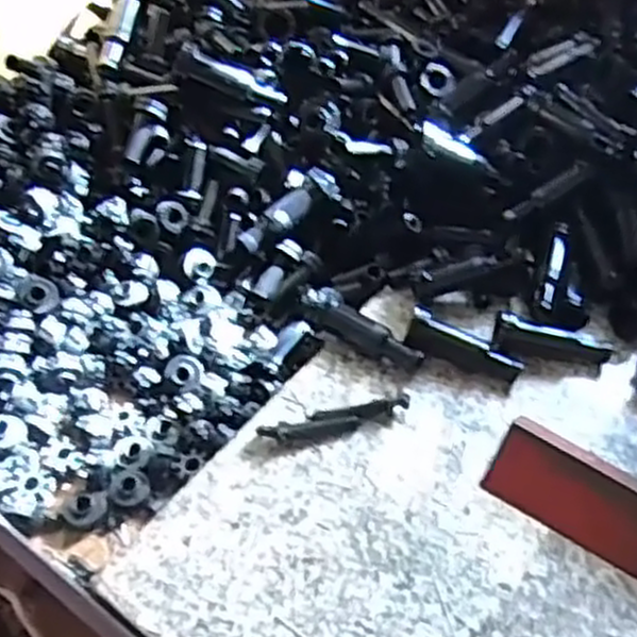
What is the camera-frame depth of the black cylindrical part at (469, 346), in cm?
45.3
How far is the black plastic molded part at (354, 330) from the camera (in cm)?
45.1
